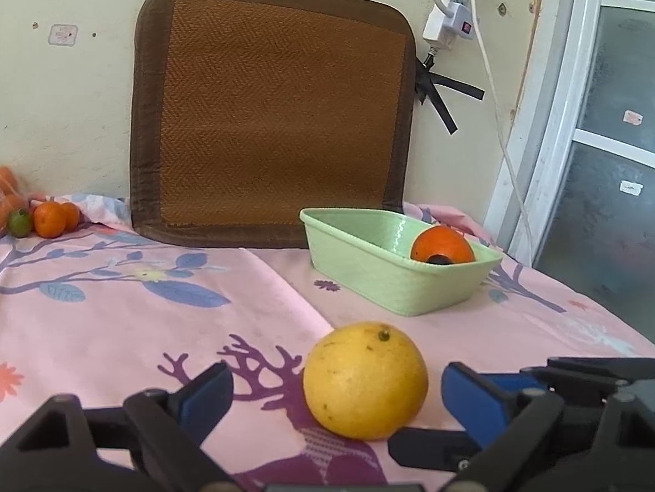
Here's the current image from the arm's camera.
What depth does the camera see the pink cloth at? 22.8 cm
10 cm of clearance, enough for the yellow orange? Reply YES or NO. YES
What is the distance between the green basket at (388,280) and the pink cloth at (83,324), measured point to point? 23.8 cm
